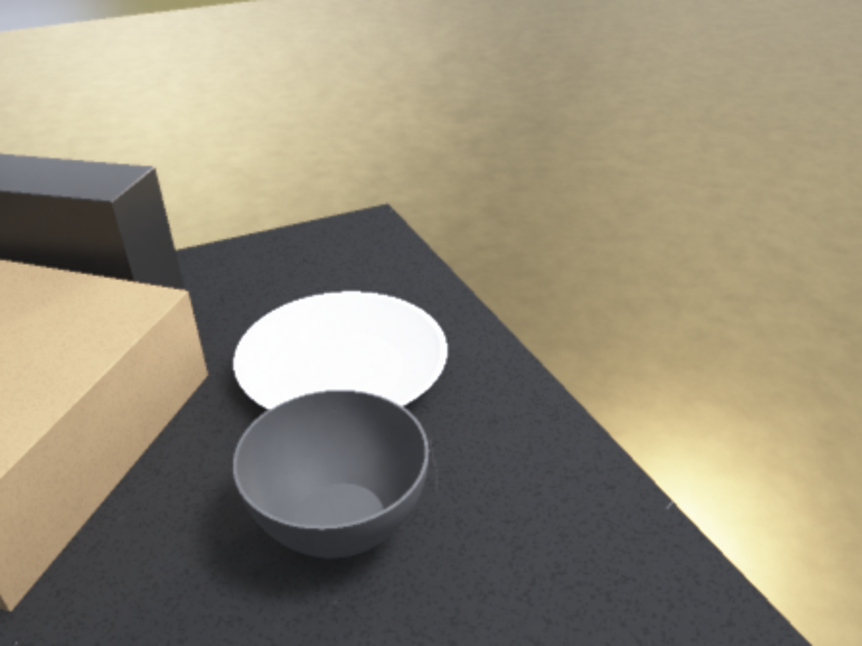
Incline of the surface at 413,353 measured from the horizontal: 27°
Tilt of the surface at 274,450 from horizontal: 68°
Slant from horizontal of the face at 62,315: 0°
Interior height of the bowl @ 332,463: 50 mm
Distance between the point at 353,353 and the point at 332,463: 118 mm
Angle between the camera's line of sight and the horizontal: 35°
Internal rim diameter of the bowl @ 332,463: 95 mm
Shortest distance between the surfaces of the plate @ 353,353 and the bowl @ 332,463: 22 mm
